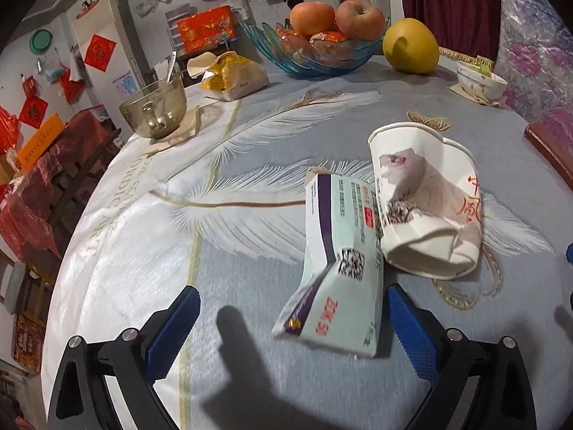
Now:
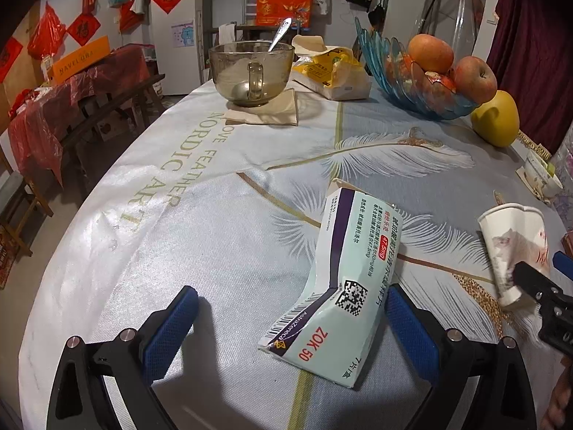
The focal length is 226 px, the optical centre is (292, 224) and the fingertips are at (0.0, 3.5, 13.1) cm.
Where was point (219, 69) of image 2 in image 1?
[133, 117]
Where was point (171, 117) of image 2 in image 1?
[113, 168]
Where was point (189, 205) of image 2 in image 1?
[122, 225]
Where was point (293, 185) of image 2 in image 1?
[183, 183]
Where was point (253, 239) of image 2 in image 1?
[156, 231]
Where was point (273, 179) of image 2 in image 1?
[170, 185]
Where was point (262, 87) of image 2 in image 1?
[163, 118]
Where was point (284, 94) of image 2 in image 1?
[189, 115]
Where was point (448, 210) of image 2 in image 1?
[335, 148]
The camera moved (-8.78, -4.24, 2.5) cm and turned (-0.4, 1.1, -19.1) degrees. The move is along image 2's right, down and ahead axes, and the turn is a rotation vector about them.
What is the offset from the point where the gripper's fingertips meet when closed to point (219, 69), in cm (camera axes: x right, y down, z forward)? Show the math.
Match in image 1: (133, 117)
Lens distortion: too large to triangulate
Depth by eye ≈ 20.0 cm
Right of the camera ≈ -8.1 cm
Down from the camera ≈ -17.4 cm
Offset = (right, down, depth) - fingertips = (-8.1, -17.4, 20.0) - (0.0, 3.5, 13.1) = (-8.1, -20.9, 6.9) cm
Would closing now pinch that exact spot? no
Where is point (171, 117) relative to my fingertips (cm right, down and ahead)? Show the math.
Match in image 1: (113, 168)
Lens distortion: too large to triangulate
Depth by eye ≈ 23.1 cm
Right of the camera ≈ -15.2 cm
Down from the camera ≈ -13.4 cm
Offset = (right, down, depth) - fingertips = (-15.2, -13.4, 23.1) - (0.0, 3.5, 13.1) = (-15.2, -16.9, 10.0) cm
Would closing now pinch that exact spot? no
